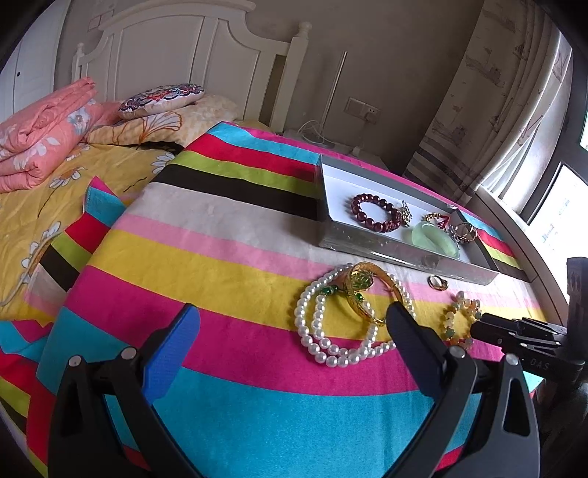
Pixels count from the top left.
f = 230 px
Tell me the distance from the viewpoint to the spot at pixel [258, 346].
5.2 in
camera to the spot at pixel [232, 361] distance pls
4.7 in
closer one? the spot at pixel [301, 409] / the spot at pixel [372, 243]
the spot at pixel [301, 409]
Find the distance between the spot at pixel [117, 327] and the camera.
4.2 in
